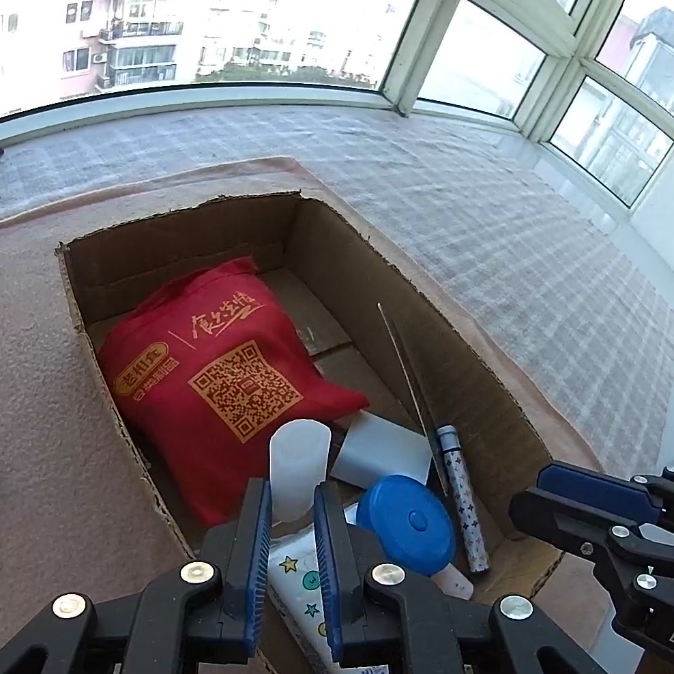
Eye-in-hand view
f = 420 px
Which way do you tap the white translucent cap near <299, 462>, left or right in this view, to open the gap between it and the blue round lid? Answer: left
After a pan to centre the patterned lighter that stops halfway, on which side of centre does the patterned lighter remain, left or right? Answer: right
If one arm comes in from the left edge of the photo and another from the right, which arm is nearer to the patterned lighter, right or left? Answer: right
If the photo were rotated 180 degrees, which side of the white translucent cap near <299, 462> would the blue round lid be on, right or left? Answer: left
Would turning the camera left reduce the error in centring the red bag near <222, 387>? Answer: yes
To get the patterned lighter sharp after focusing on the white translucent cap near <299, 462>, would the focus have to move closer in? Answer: no
